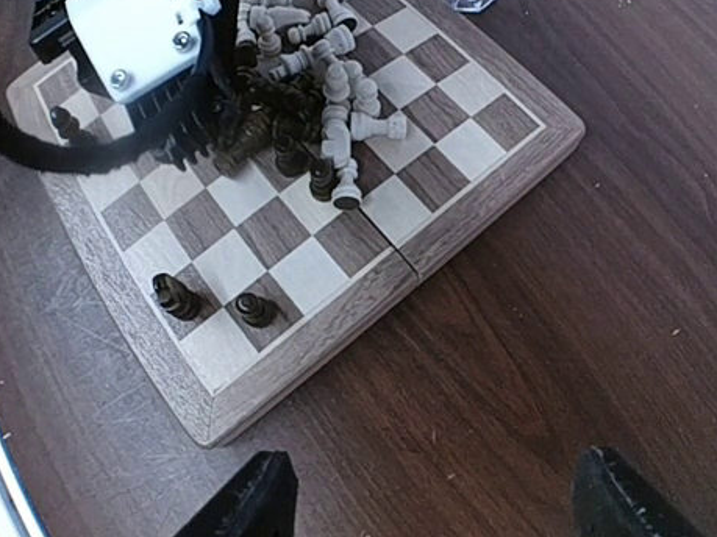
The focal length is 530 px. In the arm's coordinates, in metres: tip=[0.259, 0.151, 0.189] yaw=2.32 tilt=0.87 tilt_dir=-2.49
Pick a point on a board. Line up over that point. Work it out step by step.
Board: at (489, 131)
Where the gripper would land: (393, 453)
Gap right in the picture ≈ 0.053 m
Gap up in the picture ≈ 0.179 m
Picture right, in the arm's axes = (cos(yaw), sin(yaw)) = (cos(2.32), sin(2.32)) = (-0.681, 0.732)
Picture up, in the arm's axes = (-sin(yaw), cos(yaw)) = (-0.732, -0.681)
Move = gap right * picture right + gap up * picture up = 0.053 * (-0.681, 0.732) + 0.179 * (-0.732, -0.681) = (-0.167, -0.083) m
Target = tip + move = (0.259, 0.151) + (-0.167, -0.083) = (0.092, 0.068) m
Distance to move = sqrt((-0.167)^2 + (-0.083)^2) = 0.186 m
Already lined up (within 0.02 m)? 0.186 >= 0.02, so no
